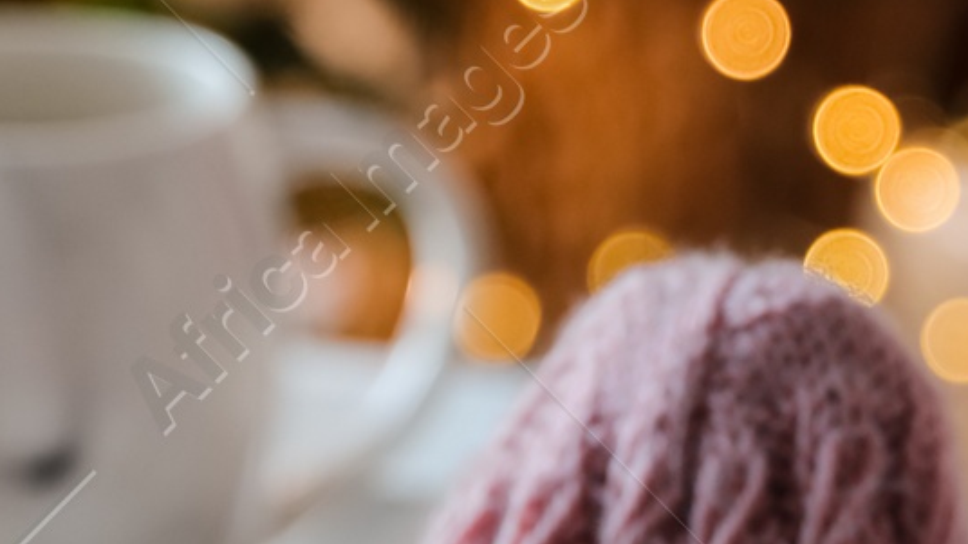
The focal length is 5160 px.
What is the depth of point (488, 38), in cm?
134.5
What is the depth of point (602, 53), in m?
1.347
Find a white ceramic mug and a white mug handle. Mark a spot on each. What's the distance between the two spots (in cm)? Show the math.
White ceramic mug: pixel (58, 320), depth ≈ 78.9 cm
White mug handle: pixel (430, 272), depth ≈ 84.7 cm
Difference in the image plane ≈ 5.8 cm
Depth difference = 84.7 − 78.9 = 5.8 cm
Total distance = √(difference in the image plane² + depth difference²) = √(5.8² + 5.8²) = 8.2 cm
